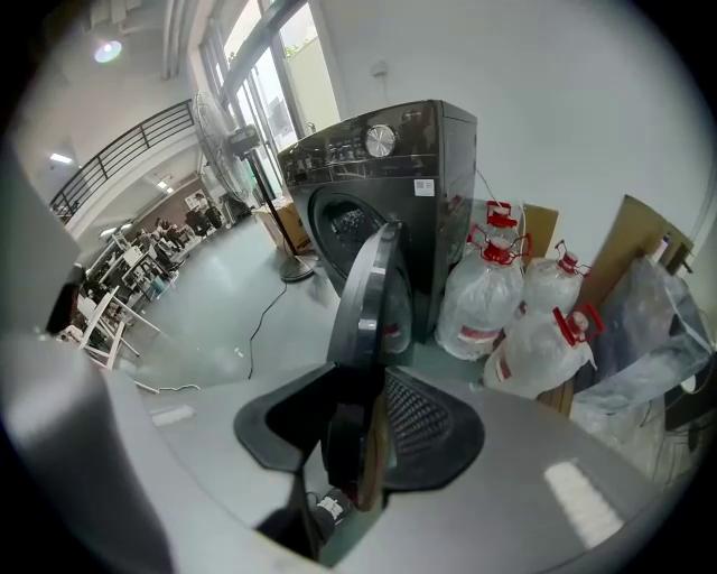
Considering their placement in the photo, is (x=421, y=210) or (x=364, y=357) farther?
(x=421, y=210)

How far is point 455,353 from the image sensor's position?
657 mm

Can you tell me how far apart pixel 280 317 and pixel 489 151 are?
148.3cm

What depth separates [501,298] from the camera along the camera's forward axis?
408mm

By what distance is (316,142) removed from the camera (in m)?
0.362

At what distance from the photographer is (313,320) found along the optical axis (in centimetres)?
103.7

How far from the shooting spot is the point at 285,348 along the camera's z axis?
928 millimetres

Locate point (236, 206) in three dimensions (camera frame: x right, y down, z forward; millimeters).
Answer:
(-3081, -1913, 3446)

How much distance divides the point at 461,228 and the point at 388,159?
1.147 feet

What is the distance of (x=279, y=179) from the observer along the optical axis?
2416 mm

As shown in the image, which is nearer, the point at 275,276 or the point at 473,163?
the point at 473,163

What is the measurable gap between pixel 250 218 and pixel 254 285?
9.495 feet

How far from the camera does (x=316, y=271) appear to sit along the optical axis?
1.314 meters

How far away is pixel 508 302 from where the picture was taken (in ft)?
1.335

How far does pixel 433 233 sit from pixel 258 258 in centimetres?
199.2

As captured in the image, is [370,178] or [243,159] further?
[243,159]

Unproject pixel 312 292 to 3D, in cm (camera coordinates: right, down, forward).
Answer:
(-36.0, 6.2, 121.9)
